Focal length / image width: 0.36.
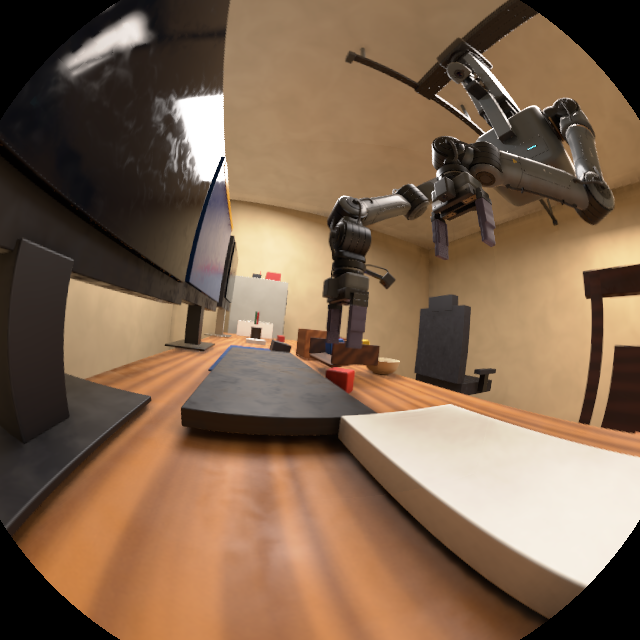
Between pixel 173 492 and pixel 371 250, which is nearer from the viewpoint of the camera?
pixel 173 492

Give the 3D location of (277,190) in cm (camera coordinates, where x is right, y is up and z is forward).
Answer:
(-57.1, 174.1, 268.2)

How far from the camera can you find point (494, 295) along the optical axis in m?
2.55

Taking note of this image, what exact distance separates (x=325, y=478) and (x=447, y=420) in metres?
0.15

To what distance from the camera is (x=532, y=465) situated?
3.62 inches

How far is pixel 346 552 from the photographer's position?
79 mm

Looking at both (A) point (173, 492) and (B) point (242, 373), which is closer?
(A) point (173, 492)

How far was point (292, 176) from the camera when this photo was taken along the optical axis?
2.36 metres

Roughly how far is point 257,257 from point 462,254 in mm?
3258

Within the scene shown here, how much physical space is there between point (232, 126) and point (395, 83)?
1.49 m

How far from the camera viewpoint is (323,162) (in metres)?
2.06

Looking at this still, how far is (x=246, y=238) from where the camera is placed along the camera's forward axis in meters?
2.98

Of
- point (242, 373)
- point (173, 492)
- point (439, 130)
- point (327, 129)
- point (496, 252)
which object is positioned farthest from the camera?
point (496, 252)

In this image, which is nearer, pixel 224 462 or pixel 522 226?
pixel 224 462

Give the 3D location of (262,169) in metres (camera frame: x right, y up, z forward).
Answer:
(-0.678, 1.776, 2.219)

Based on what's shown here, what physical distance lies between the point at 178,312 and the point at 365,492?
3.22 m

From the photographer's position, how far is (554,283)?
1.63m

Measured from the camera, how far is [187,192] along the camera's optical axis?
345mm

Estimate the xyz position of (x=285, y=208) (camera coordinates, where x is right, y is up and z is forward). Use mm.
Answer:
(-525, 1697, 3153)

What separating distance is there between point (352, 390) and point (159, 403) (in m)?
0.37

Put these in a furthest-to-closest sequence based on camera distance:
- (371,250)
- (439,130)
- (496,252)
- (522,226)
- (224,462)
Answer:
(371,250)
(496,252)
(522,226)
(439,130)
(224,462)

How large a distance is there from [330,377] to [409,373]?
3777 millimetres

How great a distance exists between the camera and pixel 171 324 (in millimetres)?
2647
